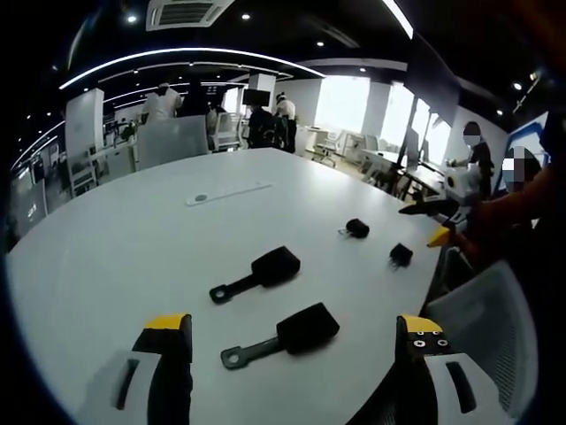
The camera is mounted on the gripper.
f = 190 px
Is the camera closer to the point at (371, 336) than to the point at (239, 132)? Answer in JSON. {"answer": true}
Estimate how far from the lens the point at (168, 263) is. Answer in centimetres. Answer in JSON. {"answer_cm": 29.0}
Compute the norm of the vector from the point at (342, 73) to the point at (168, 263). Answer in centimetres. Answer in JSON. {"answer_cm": 572.1}
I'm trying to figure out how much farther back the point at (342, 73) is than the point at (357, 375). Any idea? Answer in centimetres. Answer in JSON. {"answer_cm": 356.2}
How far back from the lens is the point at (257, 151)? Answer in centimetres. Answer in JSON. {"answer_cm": 104.7}
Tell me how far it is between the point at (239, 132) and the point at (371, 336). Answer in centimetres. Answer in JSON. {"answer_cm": 286.8}
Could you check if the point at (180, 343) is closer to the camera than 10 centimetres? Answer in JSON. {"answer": true}
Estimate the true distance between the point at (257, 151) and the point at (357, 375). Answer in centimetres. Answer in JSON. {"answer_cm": 112.2}
